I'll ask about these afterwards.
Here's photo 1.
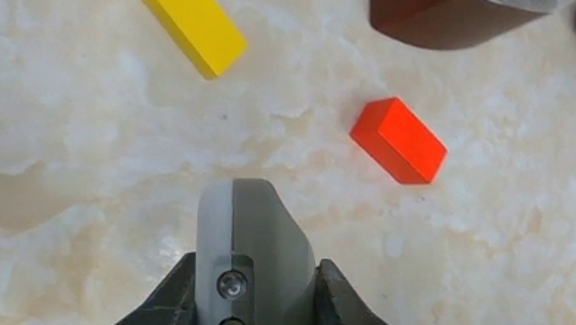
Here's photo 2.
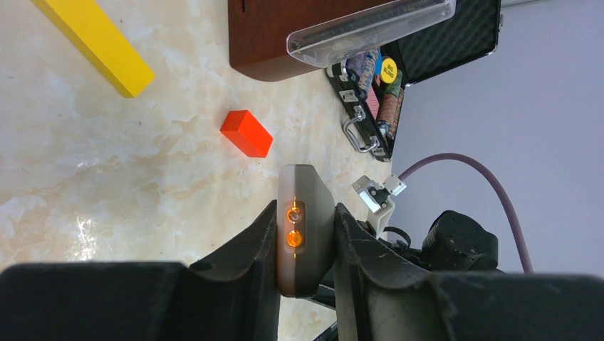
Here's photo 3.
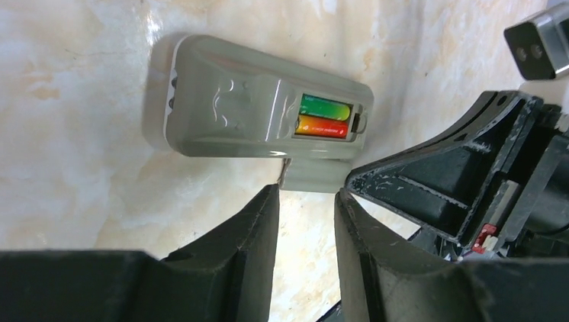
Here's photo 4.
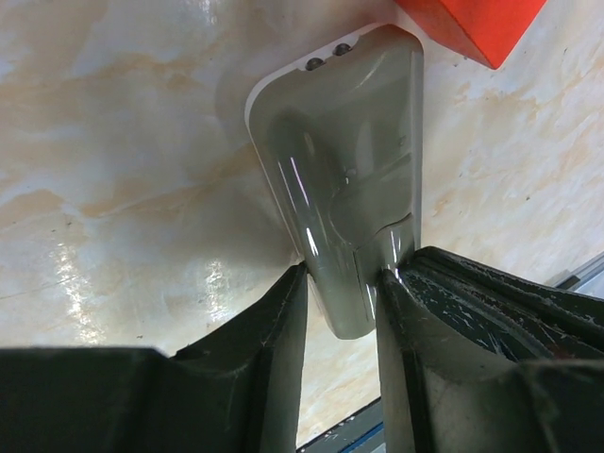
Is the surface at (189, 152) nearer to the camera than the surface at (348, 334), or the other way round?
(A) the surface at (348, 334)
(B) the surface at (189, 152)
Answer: (B)
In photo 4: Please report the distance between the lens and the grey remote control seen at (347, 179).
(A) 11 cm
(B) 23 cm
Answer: (A)
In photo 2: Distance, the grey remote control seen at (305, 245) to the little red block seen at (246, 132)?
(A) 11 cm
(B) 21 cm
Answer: (B)
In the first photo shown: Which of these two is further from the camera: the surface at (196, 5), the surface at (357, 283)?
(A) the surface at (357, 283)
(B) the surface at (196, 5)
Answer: (A)
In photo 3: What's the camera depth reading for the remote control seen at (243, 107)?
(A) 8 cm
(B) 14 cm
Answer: (B)
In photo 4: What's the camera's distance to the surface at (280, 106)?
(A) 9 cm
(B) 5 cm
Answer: (A)
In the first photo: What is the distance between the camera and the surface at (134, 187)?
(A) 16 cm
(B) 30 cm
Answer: (B)
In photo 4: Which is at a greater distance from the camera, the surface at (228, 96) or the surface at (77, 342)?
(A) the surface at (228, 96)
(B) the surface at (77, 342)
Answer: (B)
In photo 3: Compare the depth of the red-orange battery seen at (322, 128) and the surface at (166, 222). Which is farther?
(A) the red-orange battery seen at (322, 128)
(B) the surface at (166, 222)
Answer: (A)
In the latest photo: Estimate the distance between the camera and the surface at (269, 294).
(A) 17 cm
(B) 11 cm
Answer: (B)
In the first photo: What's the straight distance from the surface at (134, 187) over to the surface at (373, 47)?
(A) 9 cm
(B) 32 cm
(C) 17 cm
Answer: (C)
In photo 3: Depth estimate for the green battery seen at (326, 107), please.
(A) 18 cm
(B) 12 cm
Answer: (A)
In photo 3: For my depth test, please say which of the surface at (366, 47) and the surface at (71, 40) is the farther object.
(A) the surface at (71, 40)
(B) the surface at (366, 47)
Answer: (B)
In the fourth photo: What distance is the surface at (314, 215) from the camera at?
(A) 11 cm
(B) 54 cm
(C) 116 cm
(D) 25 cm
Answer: (A)
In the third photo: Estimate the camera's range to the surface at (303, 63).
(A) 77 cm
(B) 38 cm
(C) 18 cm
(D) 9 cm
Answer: (C)
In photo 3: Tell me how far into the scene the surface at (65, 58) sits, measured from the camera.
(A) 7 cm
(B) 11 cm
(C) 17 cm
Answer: (B)
